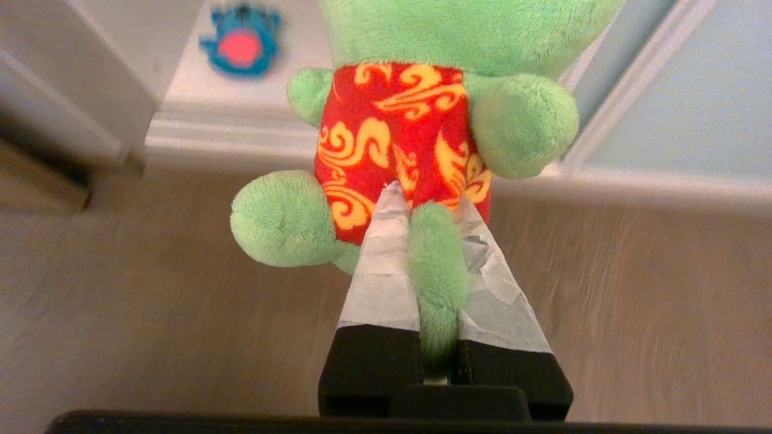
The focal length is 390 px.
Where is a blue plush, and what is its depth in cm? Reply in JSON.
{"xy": [242, 47], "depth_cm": 75.1}
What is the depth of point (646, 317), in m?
0.70
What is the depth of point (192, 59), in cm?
83.2
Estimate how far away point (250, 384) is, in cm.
67.6
